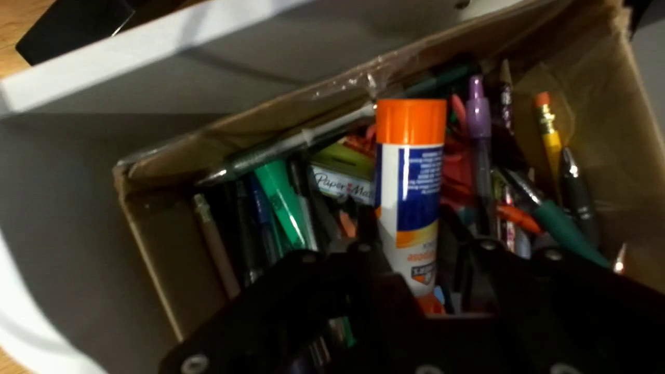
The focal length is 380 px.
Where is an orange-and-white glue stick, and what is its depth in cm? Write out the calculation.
Location: (411, 165)
Edge pixels: (374, 203), (438, 207)
Size in the image = √((438 - 374)² + (207 - 203)²) = 64 px
Real size ≈ 2.3 cm
Distance = focal length × real size / size in the image = 380 × 2.3 / 64 = 13.7 cm
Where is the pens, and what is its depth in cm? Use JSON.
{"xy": [479, 124], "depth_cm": 16.6}
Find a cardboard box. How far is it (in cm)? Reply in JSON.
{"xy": [163, 233], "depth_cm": 15.8}
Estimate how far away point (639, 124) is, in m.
0.147
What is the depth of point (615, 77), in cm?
14.9
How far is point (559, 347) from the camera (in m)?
0.075
